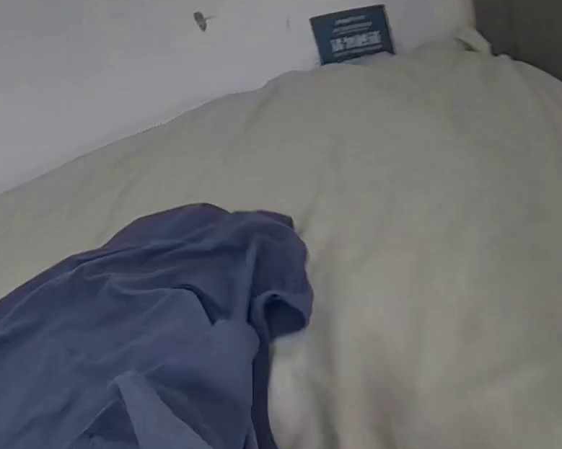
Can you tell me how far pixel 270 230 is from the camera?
1.100ft

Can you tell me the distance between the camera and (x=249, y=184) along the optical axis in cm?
47.7

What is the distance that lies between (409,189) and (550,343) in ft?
0.654

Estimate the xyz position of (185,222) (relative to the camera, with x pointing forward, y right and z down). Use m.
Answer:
(0.370, -0.086, -0.003)

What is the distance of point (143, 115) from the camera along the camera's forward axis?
2.905ft

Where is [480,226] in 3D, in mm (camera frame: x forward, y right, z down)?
(329, 167, -7)

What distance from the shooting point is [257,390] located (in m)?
0.237

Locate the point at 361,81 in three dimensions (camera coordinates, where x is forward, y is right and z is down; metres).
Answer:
(0.722, 0.147, -0.261)

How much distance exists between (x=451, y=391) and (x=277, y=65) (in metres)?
0.819

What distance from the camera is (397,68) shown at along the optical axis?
751 mm

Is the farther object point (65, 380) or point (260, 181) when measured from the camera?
point (260, 181)

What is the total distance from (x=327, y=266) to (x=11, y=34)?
0.852 m

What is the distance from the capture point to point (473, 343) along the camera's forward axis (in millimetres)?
242

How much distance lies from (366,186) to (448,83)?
35.3 cm

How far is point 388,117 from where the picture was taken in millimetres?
549

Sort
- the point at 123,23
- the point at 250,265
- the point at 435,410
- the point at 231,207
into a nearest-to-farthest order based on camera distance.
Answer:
the point at 435,410
the point at 250,265
the point at 231,207
the point at 123,23

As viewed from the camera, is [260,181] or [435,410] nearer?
[435,410]

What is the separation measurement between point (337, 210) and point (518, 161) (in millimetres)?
206

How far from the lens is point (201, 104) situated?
2.962ft

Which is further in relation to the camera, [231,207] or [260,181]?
[260,181]

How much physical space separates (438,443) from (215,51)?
0.853 m

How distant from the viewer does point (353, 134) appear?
1.729 ft

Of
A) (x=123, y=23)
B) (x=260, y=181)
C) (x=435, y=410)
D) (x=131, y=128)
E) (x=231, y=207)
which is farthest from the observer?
(x=131, y=128)
